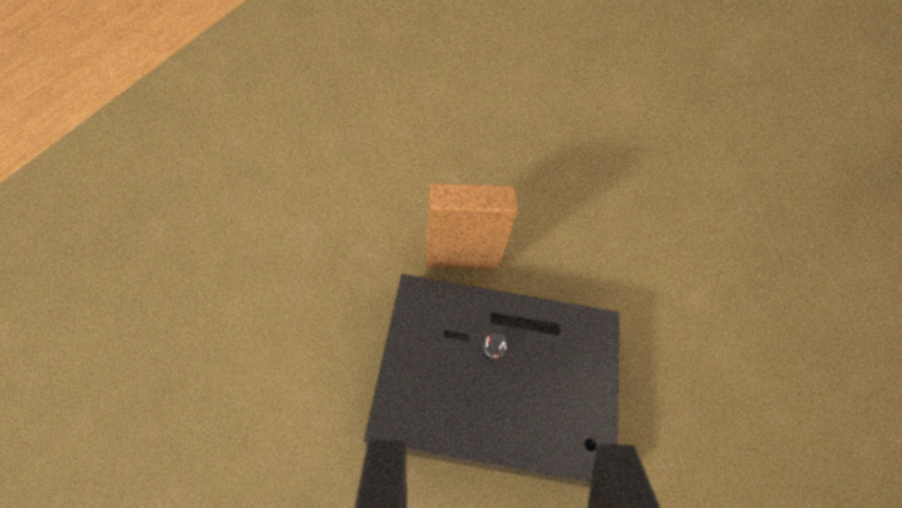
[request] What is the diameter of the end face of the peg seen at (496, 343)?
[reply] 1.1 centimeters
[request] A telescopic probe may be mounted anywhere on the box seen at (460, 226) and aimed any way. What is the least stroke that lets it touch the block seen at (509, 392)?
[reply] 1.6 centimeters
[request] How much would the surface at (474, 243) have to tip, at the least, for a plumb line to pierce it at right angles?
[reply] 90°
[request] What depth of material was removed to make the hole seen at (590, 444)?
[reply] 1.0 centimeters
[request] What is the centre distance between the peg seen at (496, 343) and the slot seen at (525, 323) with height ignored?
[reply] 2.3 centimeters
